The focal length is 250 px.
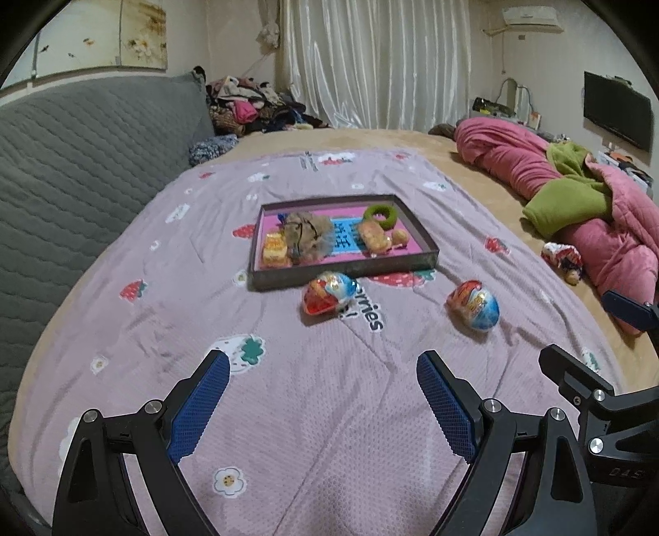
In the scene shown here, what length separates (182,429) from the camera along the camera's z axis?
0.065 metres

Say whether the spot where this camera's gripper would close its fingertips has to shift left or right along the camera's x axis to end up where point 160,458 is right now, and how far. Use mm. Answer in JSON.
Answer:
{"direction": "left", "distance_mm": 44}

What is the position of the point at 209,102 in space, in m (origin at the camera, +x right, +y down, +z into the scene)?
(-0.856, -1.331, 1.390)

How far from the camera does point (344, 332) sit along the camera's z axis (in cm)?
30.9

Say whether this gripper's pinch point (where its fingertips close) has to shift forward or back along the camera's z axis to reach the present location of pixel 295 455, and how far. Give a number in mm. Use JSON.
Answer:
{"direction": "forward", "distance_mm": 65}

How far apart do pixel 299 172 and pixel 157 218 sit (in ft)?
1.442

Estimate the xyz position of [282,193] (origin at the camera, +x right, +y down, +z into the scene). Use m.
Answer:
(-0.108, -0.225, 0.611)

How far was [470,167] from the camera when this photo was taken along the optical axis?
2.852 ft

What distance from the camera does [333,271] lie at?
383 millimetres

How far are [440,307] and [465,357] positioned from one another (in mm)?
83

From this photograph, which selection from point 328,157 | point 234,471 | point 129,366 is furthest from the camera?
point 328,157

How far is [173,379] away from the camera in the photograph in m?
0.253

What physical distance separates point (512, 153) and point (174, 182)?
4.090ft

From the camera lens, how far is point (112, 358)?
0.852ft

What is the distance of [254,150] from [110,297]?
3.371 feet

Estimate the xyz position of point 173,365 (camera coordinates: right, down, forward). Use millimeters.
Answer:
(-192, 104, 268)

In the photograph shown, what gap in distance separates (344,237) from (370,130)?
1.359 metres

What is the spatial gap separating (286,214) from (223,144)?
0.984m

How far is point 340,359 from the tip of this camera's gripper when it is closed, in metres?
0.157

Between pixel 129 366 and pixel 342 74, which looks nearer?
pixel 129 366

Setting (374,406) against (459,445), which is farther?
(374,406)

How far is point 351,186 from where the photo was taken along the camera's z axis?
62.9cm

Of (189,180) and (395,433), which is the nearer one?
(395,433)

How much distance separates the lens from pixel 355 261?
37.8 centimetres

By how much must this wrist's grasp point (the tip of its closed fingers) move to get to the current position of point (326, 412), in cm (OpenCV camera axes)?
(0.2, 9.4, 9.9)

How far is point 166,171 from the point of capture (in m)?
0.873

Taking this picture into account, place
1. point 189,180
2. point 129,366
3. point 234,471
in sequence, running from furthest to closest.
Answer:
1. point 189,180
2. point 129,366
3. point 234,471
